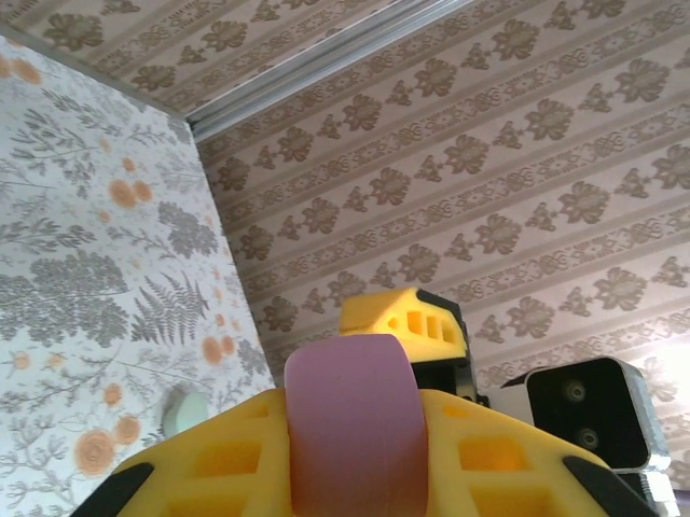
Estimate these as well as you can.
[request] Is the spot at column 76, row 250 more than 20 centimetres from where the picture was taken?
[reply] yes
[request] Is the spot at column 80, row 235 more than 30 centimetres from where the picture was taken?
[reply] yes
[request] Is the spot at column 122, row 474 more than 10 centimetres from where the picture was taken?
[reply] no
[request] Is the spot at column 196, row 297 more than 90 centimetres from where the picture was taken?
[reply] no
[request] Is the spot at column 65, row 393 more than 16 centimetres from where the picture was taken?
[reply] yes
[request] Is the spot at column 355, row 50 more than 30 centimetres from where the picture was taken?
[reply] yes
